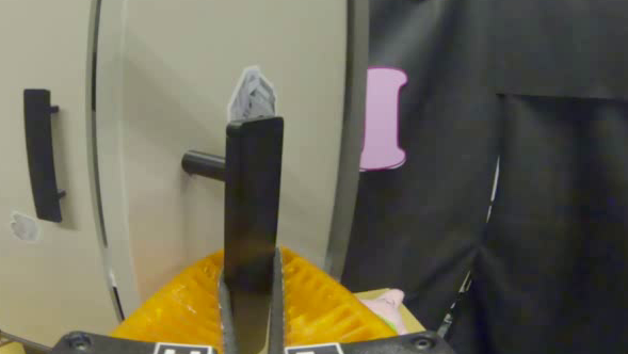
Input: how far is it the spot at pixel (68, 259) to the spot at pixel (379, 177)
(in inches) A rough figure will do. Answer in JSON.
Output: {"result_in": 33}
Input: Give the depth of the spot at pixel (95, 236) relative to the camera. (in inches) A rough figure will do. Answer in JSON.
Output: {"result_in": 13}
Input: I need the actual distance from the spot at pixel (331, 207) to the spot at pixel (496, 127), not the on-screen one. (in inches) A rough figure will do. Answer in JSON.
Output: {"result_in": 37}
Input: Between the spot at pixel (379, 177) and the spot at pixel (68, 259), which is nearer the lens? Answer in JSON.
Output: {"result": "spot at pixel (68, 259)"}
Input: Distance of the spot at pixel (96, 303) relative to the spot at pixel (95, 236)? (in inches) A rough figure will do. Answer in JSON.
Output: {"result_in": 5}
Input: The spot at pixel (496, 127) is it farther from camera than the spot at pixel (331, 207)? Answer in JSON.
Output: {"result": true}
